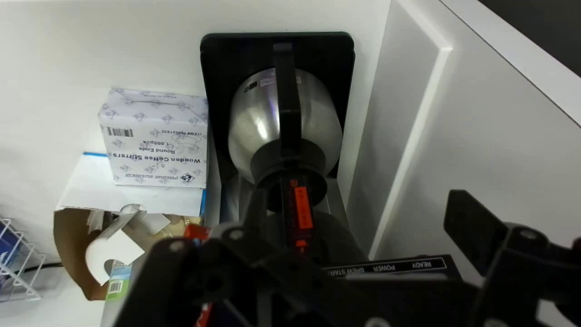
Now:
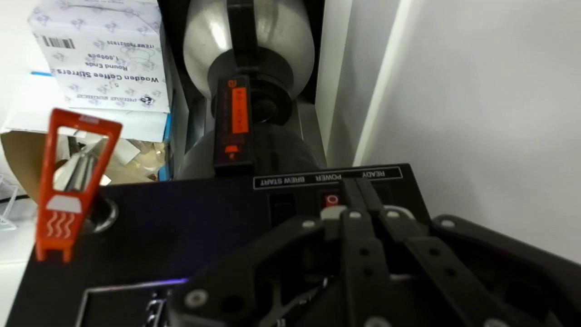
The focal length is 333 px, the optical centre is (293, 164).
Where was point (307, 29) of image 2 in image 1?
[337, 119]
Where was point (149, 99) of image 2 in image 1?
[189, 177]
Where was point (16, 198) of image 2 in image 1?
[42, 266]
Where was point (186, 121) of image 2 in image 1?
[219, 196]
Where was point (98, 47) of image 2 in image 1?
[153, 135]
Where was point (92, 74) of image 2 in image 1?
[143, 157]
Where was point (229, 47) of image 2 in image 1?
[272, 139]
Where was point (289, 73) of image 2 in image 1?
[322, 158]
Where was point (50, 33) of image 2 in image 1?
[114, 125]
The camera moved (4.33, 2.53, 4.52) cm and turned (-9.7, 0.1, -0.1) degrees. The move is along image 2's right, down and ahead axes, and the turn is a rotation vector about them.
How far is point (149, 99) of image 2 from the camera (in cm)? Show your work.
Same point in image 1: (189, 177)
Lens distortion: small
Corrected for the turn = (189, 177) rotated by (9.7, -0.1, 0.1) degrees = (188, 120)
Parallax in x = 188 - 149 = 39 px
Pixels from centre = 188 - 293 = -105 px
Depth = (focal length * move right - pixels from centre * move ahead) / parallax = (333 * 4.33 - (-105) * 4.52) / 39 = (1441.89 - (-474.6)) / 39 = 1916.49 / 39 = 49.1 cm
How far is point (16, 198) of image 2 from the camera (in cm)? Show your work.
Same point in image 1: (42, 266)
Lens distortion: small
Corrected for the turn = (42, 266) rotated by (9.7, -0.1, 0.1) degrees = (50, 207)
Parallax in x = 50 - 16 = 34 px
Pixels from centre = 50 - 293 = -243 px
Depth = (focal length * move right - pixels from centre * move ahead) / parallax = (333 * 4.33 - (-243) * 4.52) / 34 = (1441.89 - (-1098.36)) / 34 = 2540.25 / 34 = 74.7 cm
